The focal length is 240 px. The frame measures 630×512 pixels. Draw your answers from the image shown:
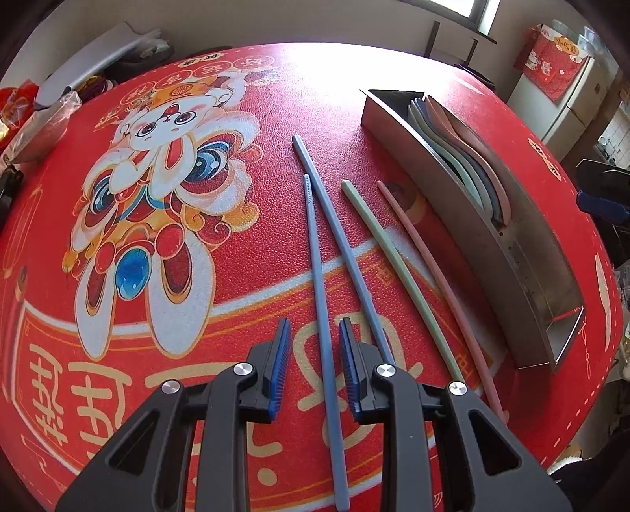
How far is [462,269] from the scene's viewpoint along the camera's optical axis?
0.154m

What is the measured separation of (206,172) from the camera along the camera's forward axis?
0.176 m

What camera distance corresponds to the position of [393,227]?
0.537ft

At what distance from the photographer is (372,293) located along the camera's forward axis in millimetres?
142

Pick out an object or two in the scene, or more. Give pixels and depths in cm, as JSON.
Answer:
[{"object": "loose pink chopstick", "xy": [440, 283], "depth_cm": 14.4}, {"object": "loose green chopstick", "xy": [398, 268], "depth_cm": 14.5}]

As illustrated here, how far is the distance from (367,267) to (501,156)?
0.927 ft

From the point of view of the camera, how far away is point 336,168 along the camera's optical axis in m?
0.185

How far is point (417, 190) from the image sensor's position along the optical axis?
18.3cm

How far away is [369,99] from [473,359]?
0.230 m

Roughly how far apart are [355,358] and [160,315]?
0.382 ft

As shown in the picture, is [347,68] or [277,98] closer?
[277,98]

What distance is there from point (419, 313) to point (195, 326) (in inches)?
5.31

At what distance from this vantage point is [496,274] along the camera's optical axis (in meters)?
0.128

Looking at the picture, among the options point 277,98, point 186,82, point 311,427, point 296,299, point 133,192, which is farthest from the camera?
point 186,82

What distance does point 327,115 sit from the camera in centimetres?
22.1

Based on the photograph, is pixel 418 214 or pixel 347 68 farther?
pixel 347 68

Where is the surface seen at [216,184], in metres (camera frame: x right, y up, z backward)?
(-0.074, 0.060, -0.171)

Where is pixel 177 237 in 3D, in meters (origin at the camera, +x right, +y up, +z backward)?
(-0.094, 0.017, -0.149)
